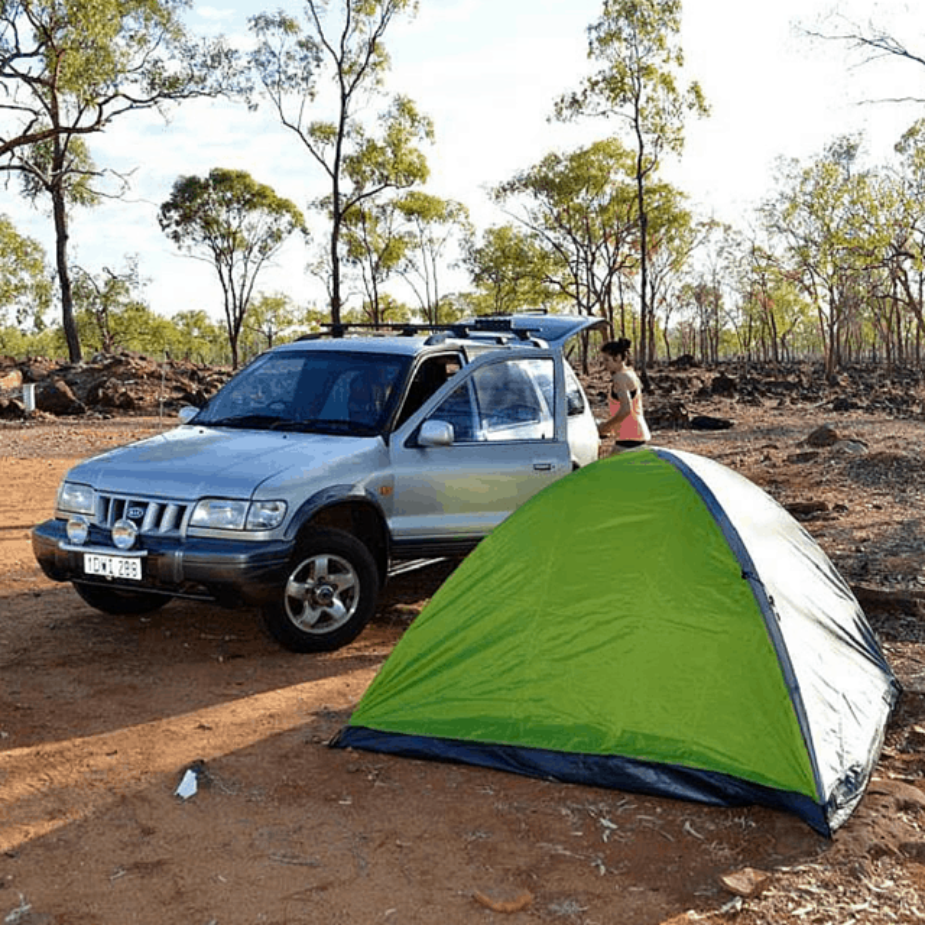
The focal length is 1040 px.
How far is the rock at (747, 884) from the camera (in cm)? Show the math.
Endpoints: (723, 890), (769, 874)
True size ≈ 17.1 cm
Size in the image = √((769 - 723)² + (890 - 874)²) = 49 px
Distance = focal length · true size / size in the image = 1040 · 17.1 / 49 = 362.9 cm
